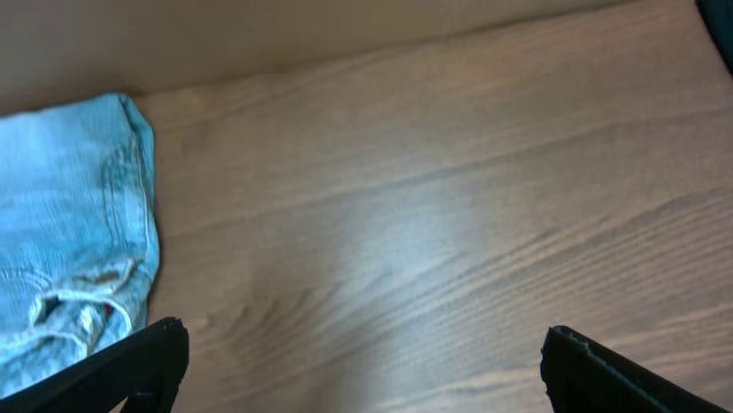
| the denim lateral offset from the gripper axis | Left by 264 millimetres. |
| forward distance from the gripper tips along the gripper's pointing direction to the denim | 215 millimetres. |
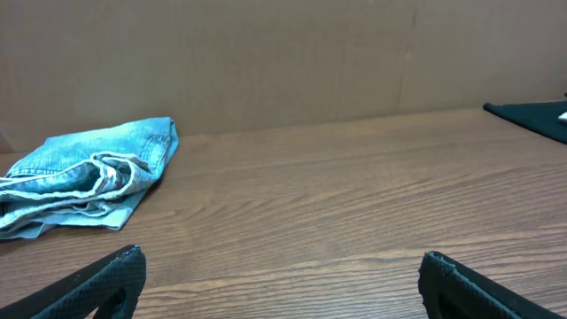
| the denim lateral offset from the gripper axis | Left by 257 millimetres. |
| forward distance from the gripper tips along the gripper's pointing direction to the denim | 233 millimetres. |
